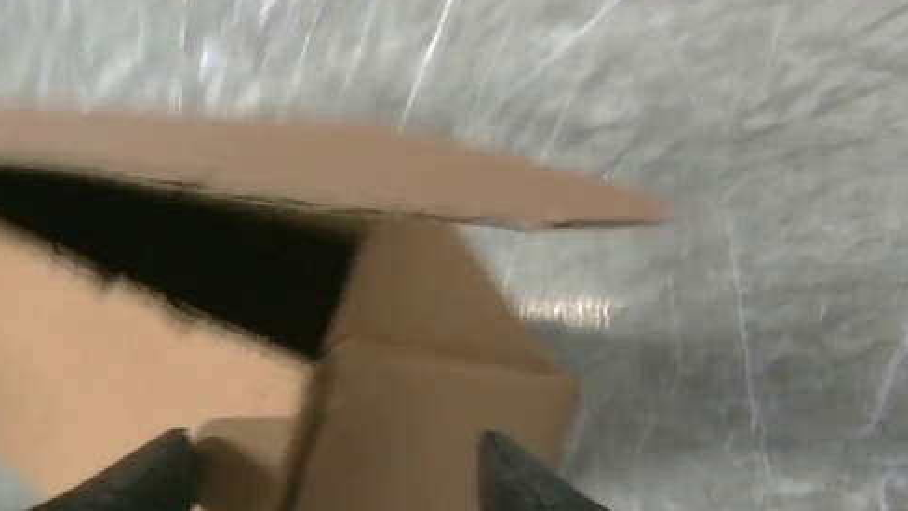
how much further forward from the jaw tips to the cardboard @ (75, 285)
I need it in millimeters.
48 millimeters.
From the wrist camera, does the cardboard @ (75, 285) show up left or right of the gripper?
Left.
